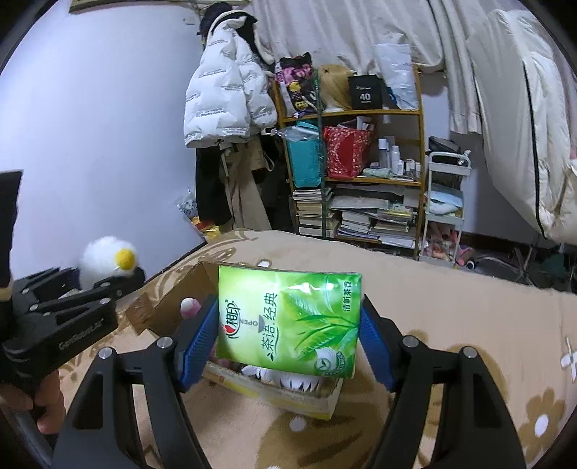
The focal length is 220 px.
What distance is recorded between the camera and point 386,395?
208mm

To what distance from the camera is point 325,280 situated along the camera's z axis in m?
0.098

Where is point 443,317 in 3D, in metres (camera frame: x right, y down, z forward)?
(0.256, 0.127, 0.284)

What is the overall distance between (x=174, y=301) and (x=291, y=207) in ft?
3.369

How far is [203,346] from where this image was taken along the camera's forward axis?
0.082 meters

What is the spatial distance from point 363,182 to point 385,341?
1077 mm

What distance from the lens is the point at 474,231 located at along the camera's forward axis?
98.0 centimetres

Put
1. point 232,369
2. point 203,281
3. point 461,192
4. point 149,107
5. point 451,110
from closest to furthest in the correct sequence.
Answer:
point 232,369 → point 203,281 → point 451,110 → point 461,192 → point 149,107

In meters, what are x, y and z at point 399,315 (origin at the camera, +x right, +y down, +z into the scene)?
(0.182, 0.123, 0.315)

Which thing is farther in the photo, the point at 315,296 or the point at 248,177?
the point at 248,177

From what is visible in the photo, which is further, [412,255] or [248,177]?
[248,177]

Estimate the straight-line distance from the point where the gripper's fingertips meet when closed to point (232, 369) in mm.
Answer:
192

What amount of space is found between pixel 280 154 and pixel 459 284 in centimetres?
116.8

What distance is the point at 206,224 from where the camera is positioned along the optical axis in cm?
124.0

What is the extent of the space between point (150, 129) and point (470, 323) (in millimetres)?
1521

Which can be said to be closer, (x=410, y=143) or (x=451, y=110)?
(x=451, y=110)

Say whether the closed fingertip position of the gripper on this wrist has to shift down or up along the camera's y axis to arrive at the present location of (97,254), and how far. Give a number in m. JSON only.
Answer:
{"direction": "up", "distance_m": 0.025}

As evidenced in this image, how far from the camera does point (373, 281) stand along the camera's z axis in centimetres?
39.8

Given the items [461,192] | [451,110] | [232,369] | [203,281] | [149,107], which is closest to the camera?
[232,369]

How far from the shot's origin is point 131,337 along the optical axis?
332 millimetres

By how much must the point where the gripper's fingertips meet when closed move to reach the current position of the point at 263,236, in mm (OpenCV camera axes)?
(-70, -47, 509)

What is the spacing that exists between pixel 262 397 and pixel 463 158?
3.259ft

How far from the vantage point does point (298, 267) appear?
48.0 cm

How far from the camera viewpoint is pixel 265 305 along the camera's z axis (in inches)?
3.96

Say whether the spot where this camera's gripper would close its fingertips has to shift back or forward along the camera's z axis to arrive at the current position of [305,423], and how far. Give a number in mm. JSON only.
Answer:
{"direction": "forward", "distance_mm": 70}

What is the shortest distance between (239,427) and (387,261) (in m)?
0.413

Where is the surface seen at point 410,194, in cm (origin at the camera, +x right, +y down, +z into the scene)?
(59.7, -21.9, 94.5)
